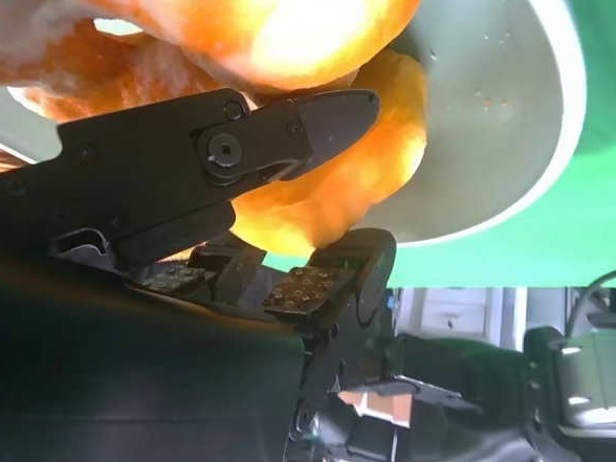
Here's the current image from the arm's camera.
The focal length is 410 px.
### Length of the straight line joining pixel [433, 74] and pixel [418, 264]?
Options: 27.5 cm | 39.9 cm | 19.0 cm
39.9 cm

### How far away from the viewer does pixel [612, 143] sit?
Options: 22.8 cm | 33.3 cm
22.8 cm

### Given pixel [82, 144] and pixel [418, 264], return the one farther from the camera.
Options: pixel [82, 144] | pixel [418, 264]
pixel [418, 264]

